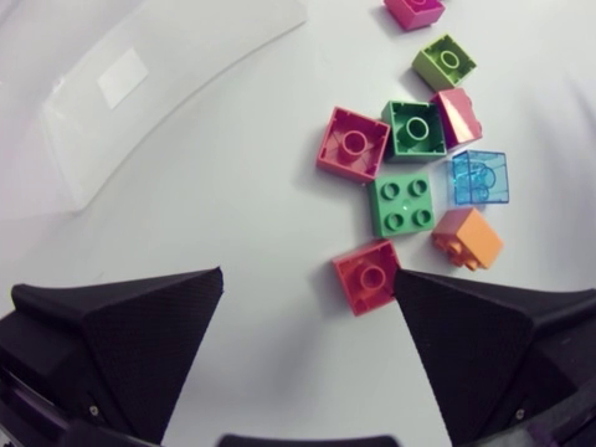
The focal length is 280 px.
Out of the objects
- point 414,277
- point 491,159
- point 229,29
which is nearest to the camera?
point 414,277

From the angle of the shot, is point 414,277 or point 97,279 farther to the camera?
point 97,279

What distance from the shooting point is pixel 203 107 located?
0.536 feet

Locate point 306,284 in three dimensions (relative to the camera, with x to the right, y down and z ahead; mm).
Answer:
(5, 36, 163)

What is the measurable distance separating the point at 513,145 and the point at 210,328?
24.6 centimetres

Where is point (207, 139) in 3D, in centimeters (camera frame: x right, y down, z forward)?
(-5.6, -5.1, 16.4)

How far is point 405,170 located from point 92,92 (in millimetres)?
245

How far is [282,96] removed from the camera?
162 mm

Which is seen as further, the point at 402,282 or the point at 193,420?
the point at 193,420

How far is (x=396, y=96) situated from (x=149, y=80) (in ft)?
0.568

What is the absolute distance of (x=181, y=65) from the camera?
6.41 inches

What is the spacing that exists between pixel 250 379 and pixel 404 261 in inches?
4.91

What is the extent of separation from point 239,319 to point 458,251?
133 millimetres

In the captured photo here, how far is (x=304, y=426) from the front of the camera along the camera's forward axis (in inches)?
6.44

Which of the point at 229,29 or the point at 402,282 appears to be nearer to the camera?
the point at 402,282

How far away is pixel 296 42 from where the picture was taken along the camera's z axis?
16.1cm

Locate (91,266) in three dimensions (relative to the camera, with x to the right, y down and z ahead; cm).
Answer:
(-15.4, 3.5, 16.8)

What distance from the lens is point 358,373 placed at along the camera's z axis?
0.532 ft

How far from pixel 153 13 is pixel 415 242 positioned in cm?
27.0

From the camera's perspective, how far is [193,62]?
16.3 centimetres

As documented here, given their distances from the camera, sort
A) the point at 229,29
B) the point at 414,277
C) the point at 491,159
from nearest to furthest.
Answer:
the point at 414,277, the point at 491,159, the point at 229,29

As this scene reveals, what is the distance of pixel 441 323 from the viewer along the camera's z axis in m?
0.073

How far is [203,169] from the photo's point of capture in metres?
0.164
